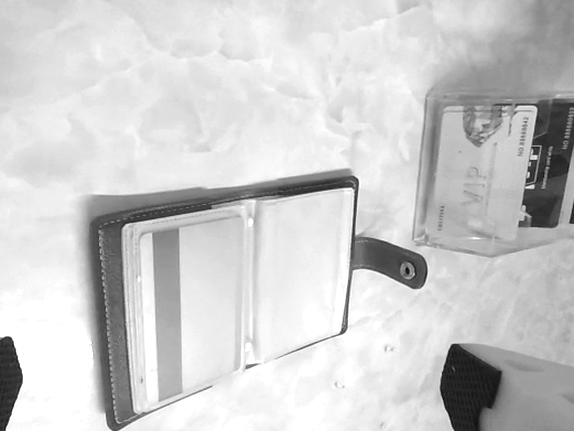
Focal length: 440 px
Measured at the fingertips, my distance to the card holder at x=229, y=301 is 0.12 m.
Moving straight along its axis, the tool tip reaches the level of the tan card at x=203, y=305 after 0.10 m.
